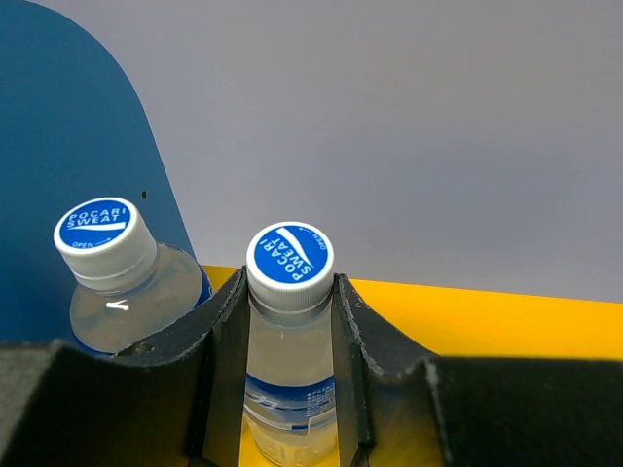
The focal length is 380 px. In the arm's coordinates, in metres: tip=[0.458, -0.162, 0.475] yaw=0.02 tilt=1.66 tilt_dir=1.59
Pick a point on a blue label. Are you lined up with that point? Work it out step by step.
Blue label: pixel (290, 252)
Where the gripper would land, going straight down: (294, 281)
Gap right in the picture ~ -0.001 m
Gap up in the picture ~ -0.006 m, ignoring height (the point only appears above the landing spot because of the viewpoint)
Picture right, in the arm's axes = (cos(yaw), sin(yaw)) = (cos(0.02), sin(0.02)) = (1.000, 0.020)
Picture up, in the arm's axes = (-sin(yaw), cos(yaw)) = (-0.020, 1.000)
Move = gap right * picture right + gap up * picture up = -0.001 * (1.000, 0.020) + (-0.006) * (-0.020, 1.000) = (-0.001, -0.006) m
New position = tip + move = (0.458, -0.162) + (-0.001, -0.006) = (0.457, -0.168) m
Distance to move = sqrt((-0.001)**2 + (-0.006)**2) = 0.006 m
Lined up (within 0.02 m)? 0.006 < 0.02, so yes
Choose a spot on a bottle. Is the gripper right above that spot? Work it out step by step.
Bottle: pixel (139, 284)
Where the gripper would land, going straight down: (294, 281)
Gap right in the picture ~ -0.059 m
Gap up in the picture ~ -0.004 m
Picture right, in the arm's axes = (cos(yaw), sin(yaw)) = (cos(0.02), sin(0.02)) = (1.000, 0.020)
Picture up, in the arm's axes = (-sin(yaw), cos(yaw)) = (-0.020, 1.000)
Move = gap right * picture right + gap up * picture up = -0.059 * (1.000, 0.020) + (-0.004) * (-0.020, 1.000) = (-0.059, -0.005) m
New position = tip + move = (0.458, -0.162) + (-0.059, -0.005) = (0.399, -0.167) m
Distance to move = sqrt((-0.059)**2 + (-0.005)**2) = 0.059 m
Lined up (within 0.02 m)? 0.059 >= 0.02, so no
